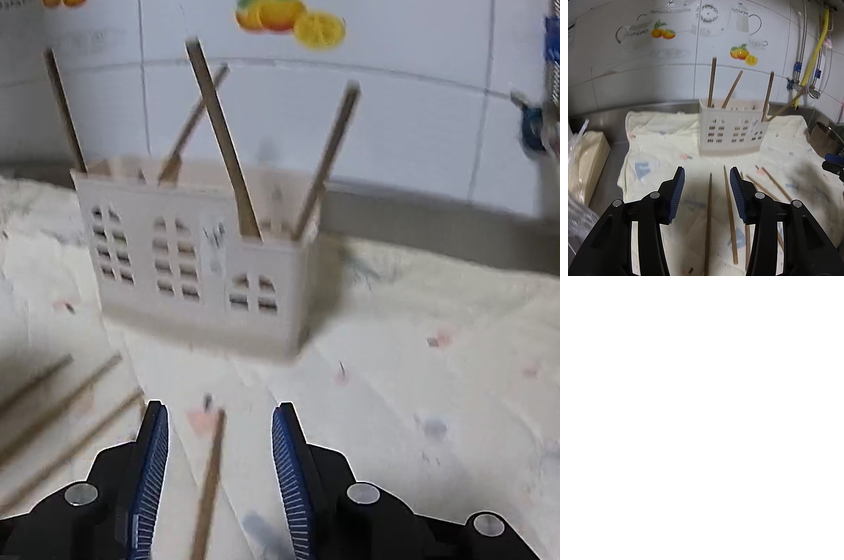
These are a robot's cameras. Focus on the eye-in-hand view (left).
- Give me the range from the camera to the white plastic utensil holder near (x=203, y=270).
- Roughly 0.314 m
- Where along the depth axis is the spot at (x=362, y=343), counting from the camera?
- Roughly 0.374 m
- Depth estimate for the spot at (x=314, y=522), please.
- Roughly 0.072 m
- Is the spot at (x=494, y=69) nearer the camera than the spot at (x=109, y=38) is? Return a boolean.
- True
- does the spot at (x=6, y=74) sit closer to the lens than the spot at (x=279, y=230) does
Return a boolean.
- False
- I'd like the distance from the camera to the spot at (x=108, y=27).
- Roughly 0.363 m
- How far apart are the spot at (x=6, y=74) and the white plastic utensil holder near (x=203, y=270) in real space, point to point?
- Roughly 0.383 m
